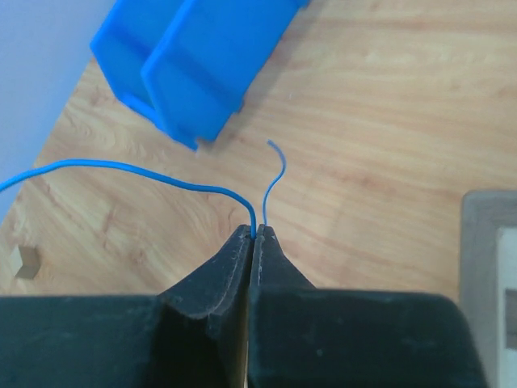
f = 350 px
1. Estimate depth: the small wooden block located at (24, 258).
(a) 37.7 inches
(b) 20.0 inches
(b)
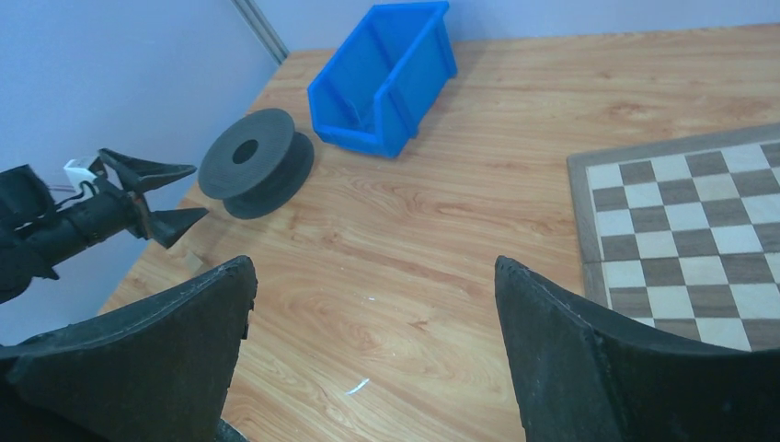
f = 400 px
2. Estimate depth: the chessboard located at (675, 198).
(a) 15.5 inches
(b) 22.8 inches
(a)
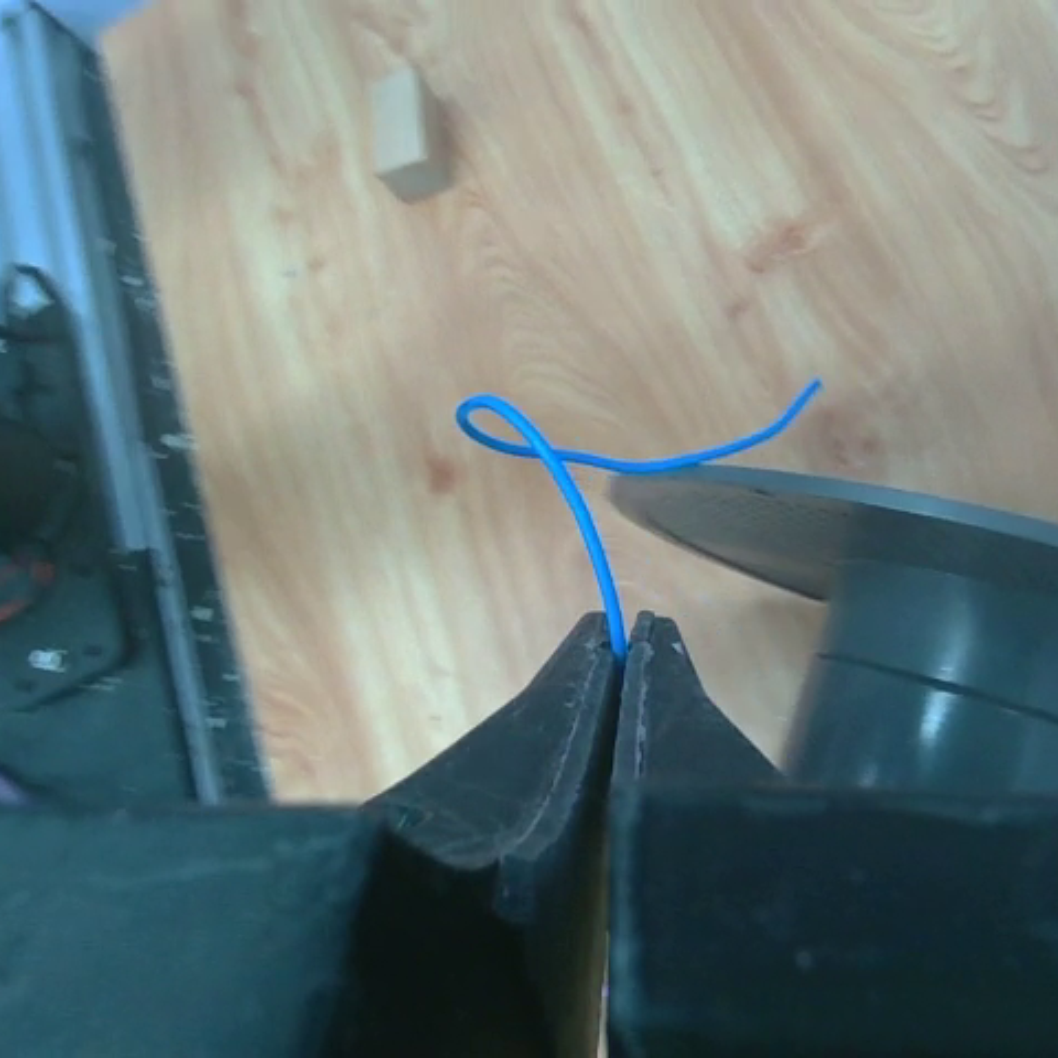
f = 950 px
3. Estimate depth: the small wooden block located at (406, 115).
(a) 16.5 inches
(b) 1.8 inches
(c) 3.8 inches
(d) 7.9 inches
(a)
